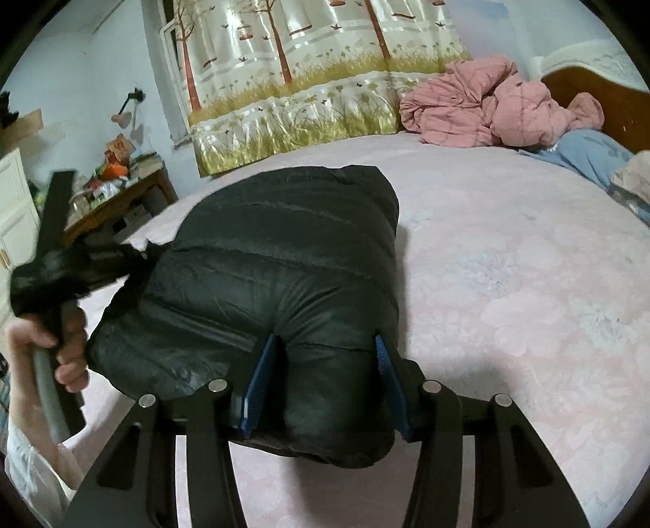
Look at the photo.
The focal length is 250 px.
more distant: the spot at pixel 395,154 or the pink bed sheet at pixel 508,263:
the spot at pixel 395,154
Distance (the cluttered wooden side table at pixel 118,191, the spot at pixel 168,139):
0.499 meters
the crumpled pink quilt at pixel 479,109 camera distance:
0.626 meters
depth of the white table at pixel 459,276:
no white table visible
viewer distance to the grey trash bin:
no grey trash bin in this image
